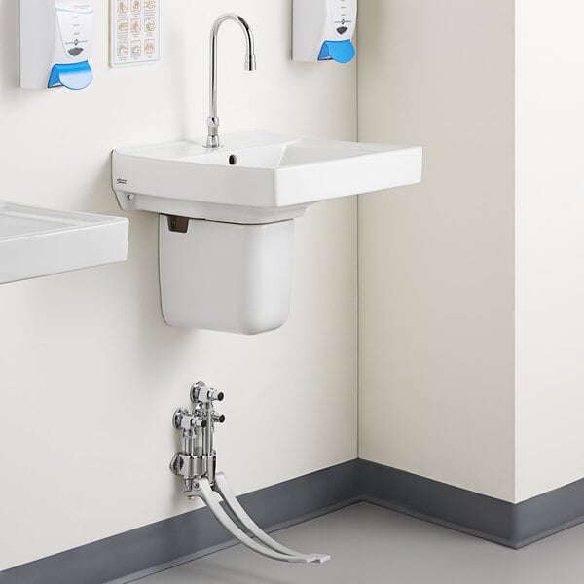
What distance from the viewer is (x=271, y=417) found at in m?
5.48

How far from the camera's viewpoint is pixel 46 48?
4.27 m

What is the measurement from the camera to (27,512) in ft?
15.1

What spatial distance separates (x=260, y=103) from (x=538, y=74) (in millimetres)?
691

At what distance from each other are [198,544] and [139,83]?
1201mm

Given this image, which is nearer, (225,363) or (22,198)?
(22,198)

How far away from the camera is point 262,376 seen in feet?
17.8

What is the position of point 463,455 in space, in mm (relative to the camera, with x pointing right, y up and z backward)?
(446, -423, -5496)

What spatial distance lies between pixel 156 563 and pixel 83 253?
59.9 inches

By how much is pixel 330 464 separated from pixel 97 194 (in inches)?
55.8

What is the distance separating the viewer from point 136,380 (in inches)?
194

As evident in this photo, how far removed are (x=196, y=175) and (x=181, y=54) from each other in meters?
0.53

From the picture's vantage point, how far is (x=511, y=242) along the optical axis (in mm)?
5150

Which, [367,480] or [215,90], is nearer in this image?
[215,90]

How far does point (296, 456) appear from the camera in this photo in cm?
562

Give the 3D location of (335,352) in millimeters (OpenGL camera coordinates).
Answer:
(118, -165, -5749)

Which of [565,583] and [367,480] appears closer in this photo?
[565,583]

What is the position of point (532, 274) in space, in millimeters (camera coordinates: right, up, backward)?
(595, 42, -5226)

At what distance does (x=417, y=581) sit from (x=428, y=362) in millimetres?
752

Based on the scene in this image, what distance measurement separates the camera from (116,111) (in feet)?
15.5

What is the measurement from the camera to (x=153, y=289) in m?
4.96
